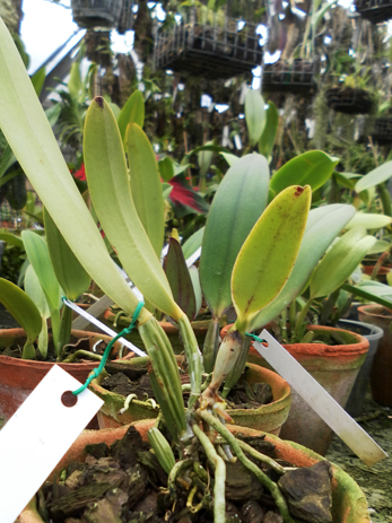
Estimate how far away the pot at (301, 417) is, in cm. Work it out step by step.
Edges: (321, 342), (322, 455)
Actual span ≈ 11.5 cm
Apparent span = √((322 − 321)² + (455 − 342)²) = 113 px
Focal length ≈ 550 px
Distance = focal length × actual span / apparent span = 550 × 11.5 / 113 = 56.0 cm
